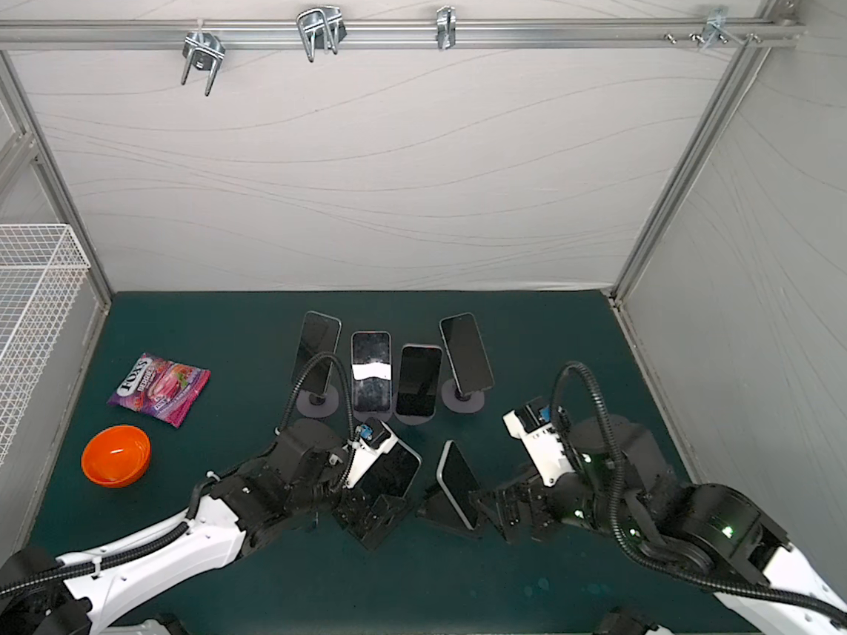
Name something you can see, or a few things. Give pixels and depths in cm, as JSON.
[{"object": "grey round stand base", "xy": [308, 403], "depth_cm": 105.5}, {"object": "front right phone", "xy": [450, 465], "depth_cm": 77.9}, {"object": "purple Fox's candy bag", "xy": [158, 389], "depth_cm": 104.3}, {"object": "orange plastic bowl", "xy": [118, 455], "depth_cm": 95.1}]
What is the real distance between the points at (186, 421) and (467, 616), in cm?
58.8
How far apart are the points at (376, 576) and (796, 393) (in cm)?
68.6
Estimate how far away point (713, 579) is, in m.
0.46
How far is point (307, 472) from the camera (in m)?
0.64
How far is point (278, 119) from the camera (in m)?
0.95
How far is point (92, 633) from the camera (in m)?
0.42
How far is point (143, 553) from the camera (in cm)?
49.2
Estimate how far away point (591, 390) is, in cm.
48.0
